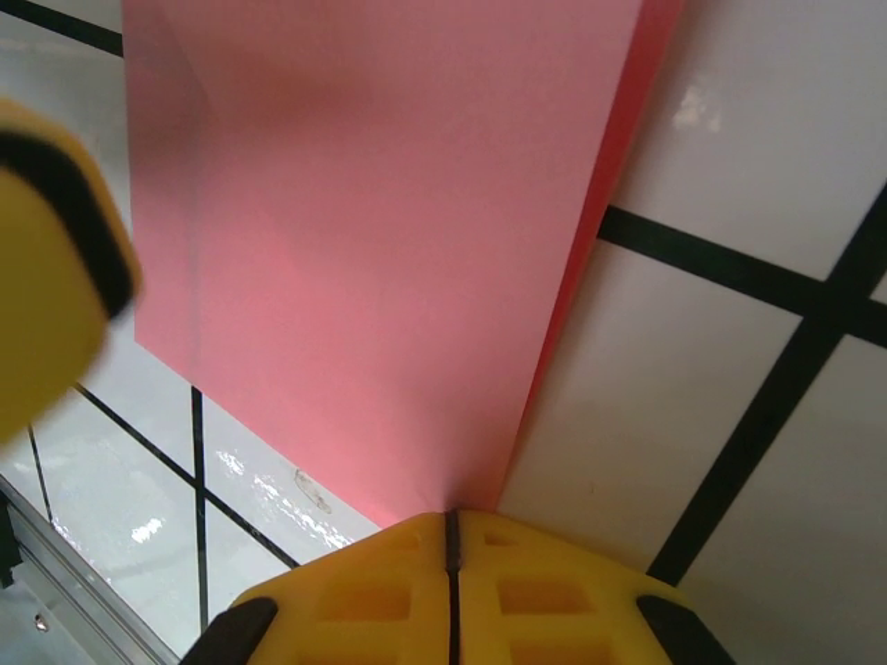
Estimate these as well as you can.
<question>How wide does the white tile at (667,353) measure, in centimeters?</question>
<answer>Approx. 2 centimeters</answer>
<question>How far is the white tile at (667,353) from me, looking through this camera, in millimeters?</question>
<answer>Approx. 64 millimeters</answer>
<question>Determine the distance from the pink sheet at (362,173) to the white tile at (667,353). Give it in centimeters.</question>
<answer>Approx. 5 centimeters</answer>
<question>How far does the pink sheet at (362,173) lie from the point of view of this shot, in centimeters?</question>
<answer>Approx. 8 centimeters</answer>
